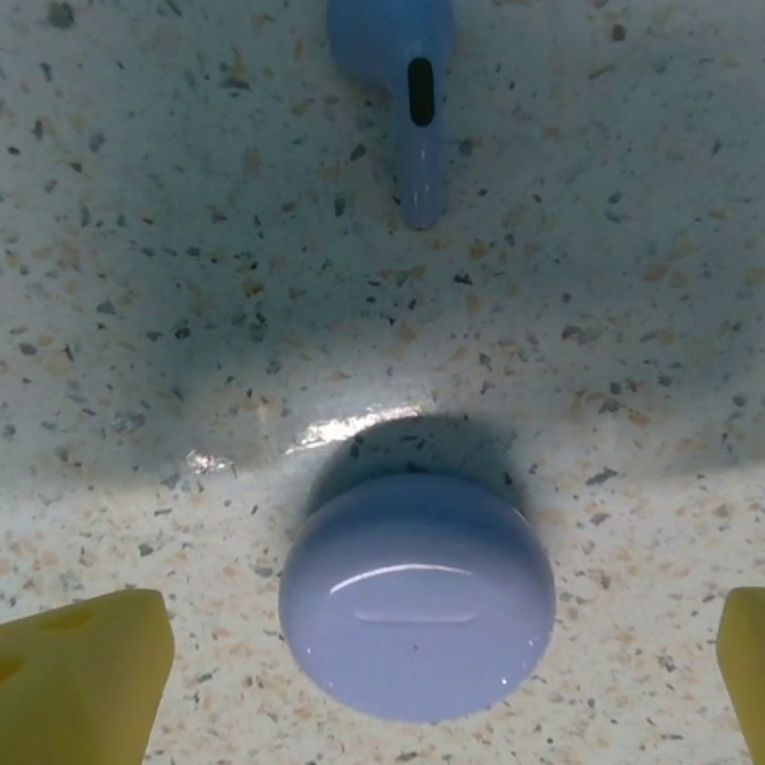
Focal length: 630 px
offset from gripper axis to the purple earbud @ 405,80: 0 cm left, 7 cm up
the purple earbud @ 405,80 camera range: 8 cm
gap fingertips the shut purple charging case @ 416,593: 1 cm
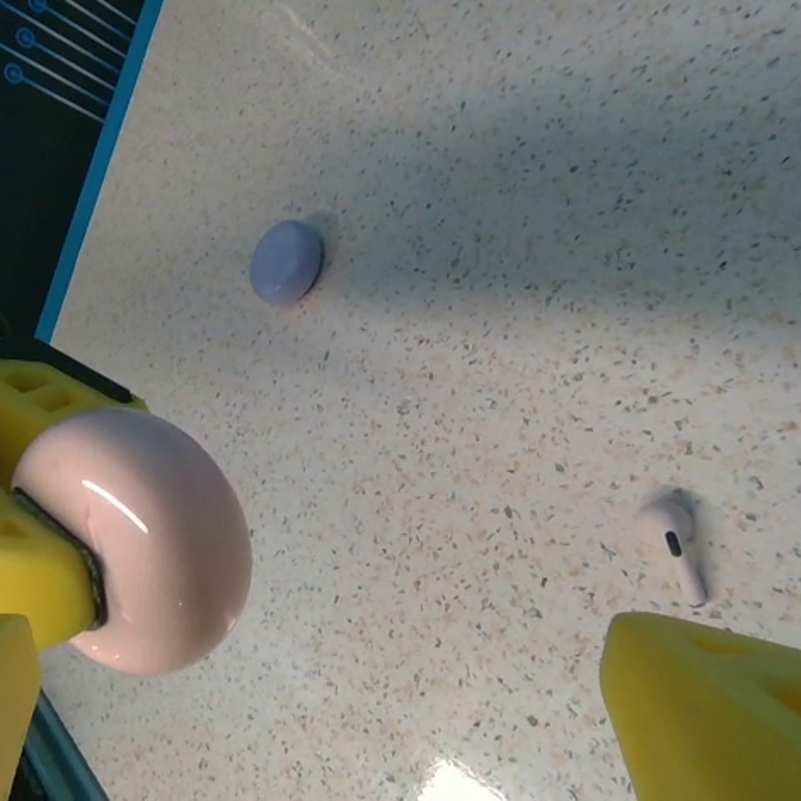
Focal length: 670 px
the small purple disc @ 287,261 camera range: 37 cm
